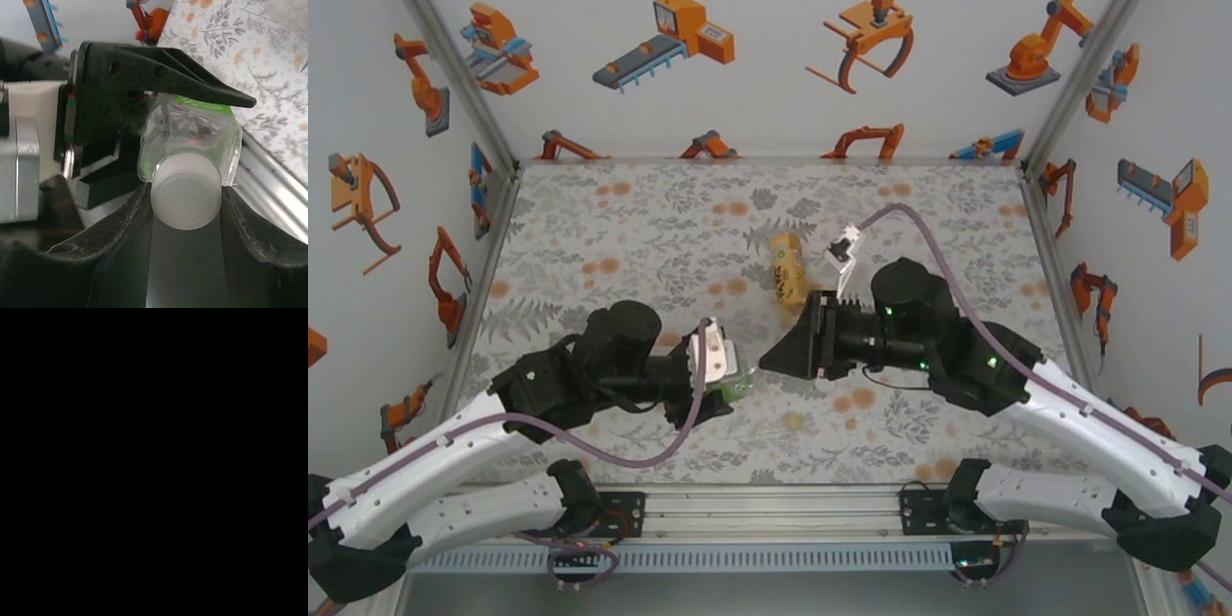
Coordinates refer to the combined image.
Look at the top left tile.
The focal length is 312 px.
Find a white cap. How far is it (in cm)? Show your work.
Position in the image: (186, 194)
Edges: (186, 153), (186, 230)
Size in the image = 230 − 153 = 77 px
True size ≈ 3.6 cm
Distance from the camera = focal length × true size / size in the image = 312 × 3.6 / 77 = 14.6 cm
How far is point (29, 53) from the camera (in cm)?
21.9
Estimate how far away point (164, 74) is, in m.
0.193
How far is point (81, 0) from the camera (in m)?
0.640
